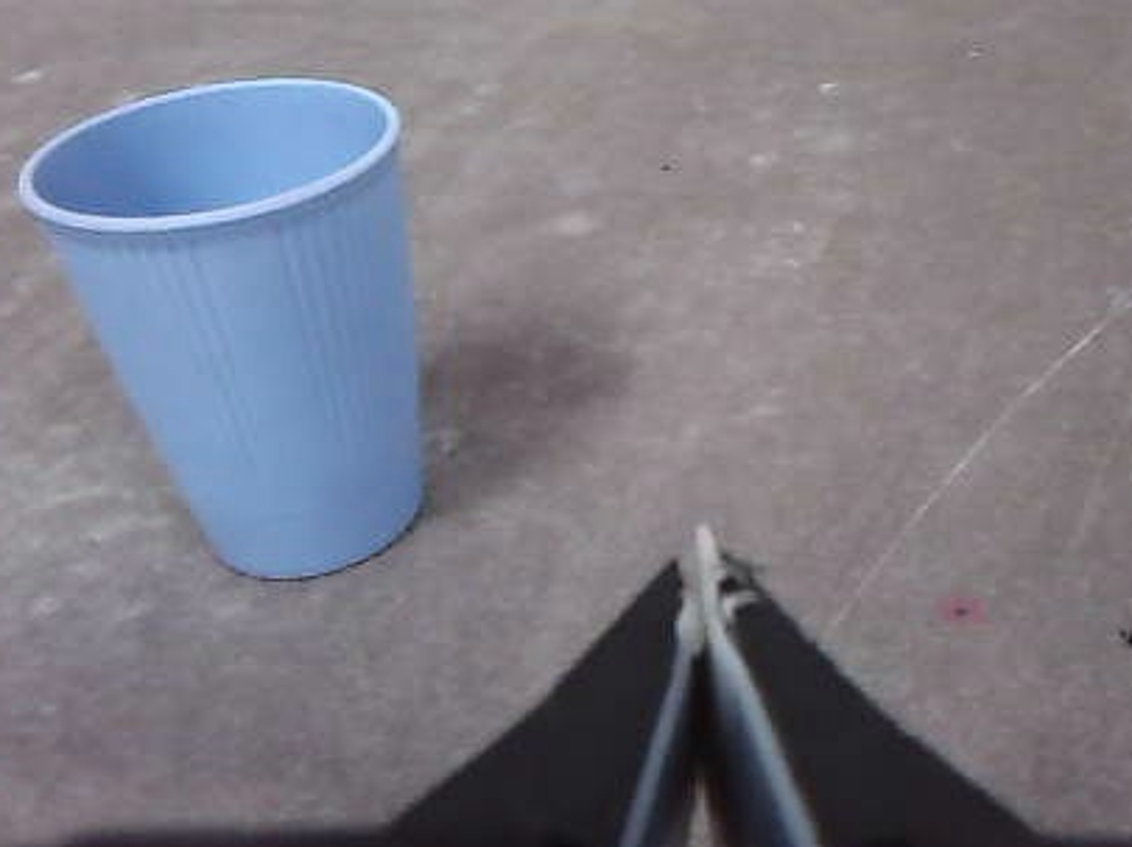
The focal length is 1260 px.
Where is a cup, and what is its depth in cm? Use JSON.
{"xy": [225, 227], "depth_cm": 24.4}
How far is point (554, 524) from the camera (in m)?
0.335
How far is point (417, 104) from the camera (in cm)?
59.7
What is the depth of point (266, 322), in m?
0.261
